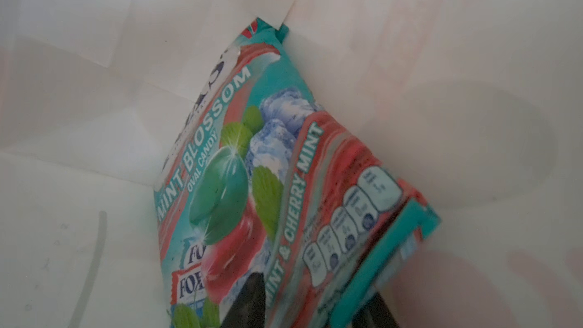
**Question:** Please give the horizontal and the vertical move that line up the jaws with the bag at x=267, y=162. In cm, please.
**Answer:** 1.6 cm left, 1.7 cm up

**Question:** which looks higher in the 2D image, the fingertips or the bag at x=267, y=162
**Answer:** the bag at x=267, y=162

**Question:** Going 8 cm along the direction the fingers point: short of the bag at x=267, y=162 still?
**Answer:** no

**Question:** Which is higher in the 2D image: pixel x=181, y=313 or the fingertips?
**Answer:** the fingertips

